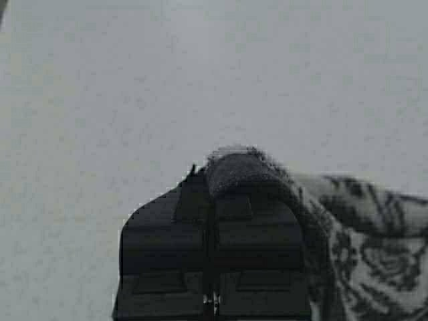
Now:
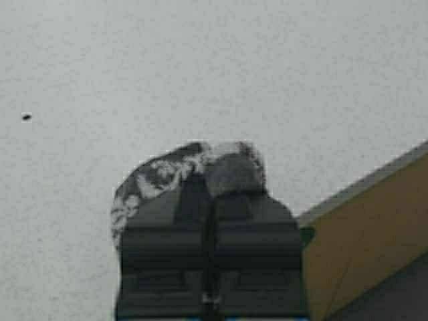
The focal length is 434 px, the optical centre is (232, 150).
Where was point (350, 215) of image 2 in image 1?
out of view
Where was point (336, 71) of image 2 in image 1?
out of view
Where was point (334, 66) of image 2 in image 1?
out of view
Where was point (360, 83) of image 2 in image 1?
out of view
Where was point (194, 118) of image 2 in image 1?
out of view
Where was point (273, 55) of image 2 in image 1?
out of view
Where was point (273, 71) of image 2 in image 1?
out of view
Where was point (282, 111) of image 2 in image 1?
out of view
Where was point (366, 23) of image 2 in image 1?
out of view
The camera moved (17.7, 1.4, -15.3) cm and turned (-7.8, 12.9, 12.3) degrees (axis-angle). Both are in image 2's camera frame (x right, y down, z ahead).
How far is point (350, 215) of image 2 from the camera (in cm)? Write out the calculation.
In image 1: out of view, so can't triangulate
Depth by eye ≈ 50.3 cm
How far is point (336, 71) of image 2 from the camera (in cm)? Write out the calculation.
In image 1: out of view, so can't triangulate
Depth by eye ≈ 48.1 cm
